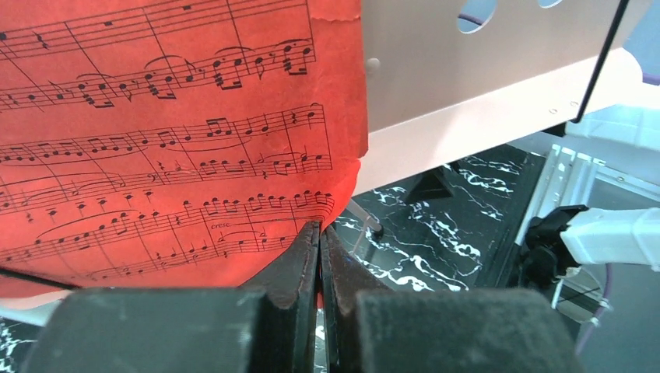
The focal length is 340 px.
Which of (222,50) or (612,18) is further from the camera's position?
(612,18)

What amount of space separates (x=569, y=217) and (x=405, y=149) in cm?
40.3

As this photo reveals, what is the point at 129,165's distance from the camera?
15.0 cm

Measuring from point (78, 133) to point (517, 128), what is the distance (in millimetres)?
218

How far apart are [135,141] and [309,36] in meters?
0.09

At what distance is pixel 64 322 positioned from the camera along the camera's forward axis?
3.2 centimetres

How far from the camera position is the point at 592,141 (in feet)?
2.17

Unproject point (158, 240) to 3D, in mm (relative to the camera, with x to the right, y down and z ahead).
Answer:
(-86, 26, 173)

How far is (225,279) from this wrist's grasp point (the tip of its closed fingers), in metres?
0.07

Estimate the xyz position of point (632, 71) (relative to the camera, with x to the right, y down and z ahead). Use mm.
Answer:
(185, -71, 199)

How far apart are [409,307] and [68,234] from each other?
0.19 metres

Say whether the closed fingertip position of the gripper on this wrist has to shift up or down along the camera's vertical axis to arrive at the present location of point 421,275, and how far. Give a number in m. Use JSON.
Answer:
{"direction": "down", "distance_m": 0.132}

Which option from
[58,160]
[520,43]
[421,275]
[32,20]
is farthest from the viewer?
[421,275]

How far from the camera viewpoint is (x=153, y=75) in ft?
0.40

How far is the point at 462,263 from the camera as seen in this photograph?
59.3 centimetres

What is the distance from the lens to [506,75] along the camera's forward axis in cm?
19.3

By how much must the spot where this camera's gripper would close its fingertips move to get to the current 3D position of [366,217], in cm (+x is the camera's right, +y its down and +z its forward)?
(8.3, 3.4, 48.7)

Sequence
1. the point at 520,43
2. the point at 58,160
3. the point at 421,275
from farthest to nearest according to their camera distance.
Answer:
the point at 421,275, the point at 520,43, the point at 58,160

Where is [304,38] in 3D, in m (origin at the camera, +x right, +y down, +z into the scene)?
(-0.007, -0.053, 0.118)

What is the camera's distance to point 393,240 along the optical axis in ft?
2.05

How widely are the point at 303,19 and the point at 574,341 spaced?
636mm

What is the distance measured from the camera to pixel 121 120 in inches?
5.29

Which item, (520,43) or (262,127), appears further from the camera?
(520,43)

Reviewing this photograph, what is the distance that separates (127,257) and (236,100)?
0.361 ft

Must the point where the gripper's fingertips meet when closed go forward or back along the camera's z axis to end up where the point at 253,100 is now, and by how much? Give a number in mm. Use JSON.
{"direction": "back", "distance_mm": 18}

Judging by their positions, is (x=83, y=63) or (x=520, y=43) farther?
(x=520, y=43)

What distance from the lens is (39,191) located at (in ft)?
0.51
